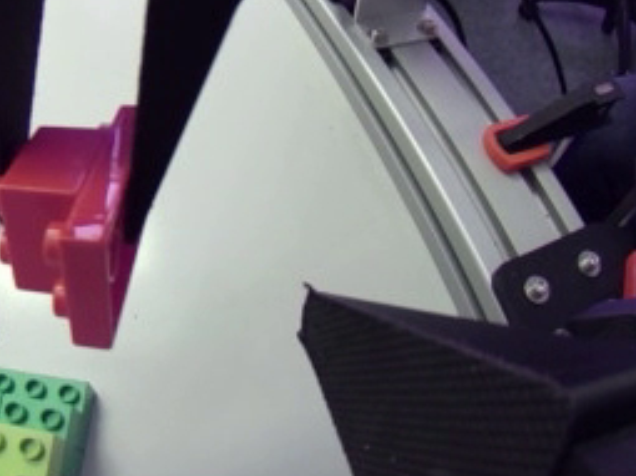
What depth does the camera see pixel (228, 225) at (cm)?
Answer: 30.5
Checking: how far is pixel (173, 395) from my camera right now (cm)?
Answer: 25.6
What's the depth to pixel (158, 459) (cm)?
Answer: 24.0
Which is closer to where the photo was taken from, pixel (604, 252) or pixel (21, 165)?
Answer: pixel (21, 165)
